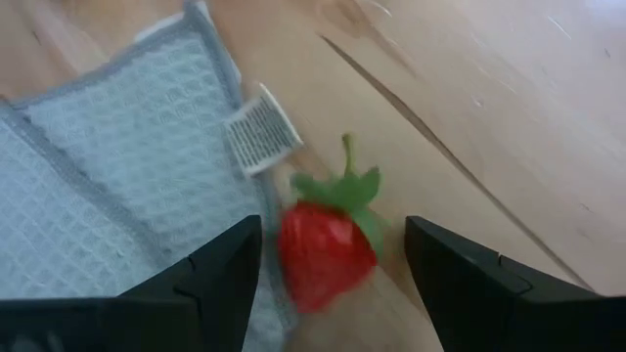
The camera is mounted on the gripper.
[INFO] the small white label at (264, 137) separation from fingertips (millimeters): 42
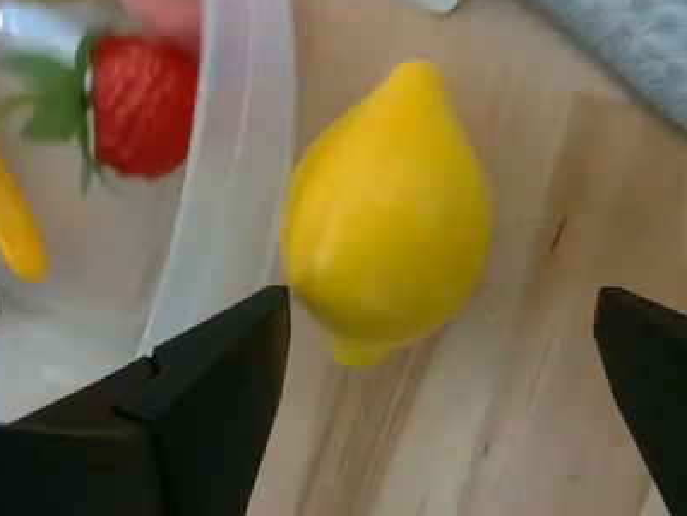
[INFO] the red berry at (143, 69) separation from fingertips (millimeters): 78
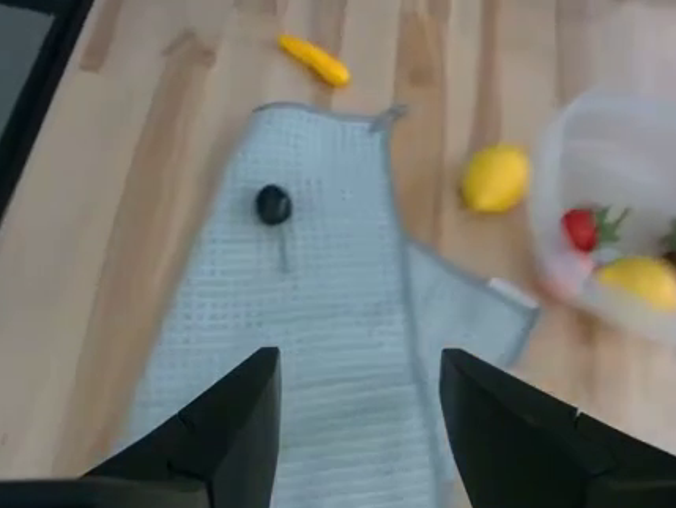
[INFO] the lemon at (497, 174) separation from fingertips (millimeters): 256
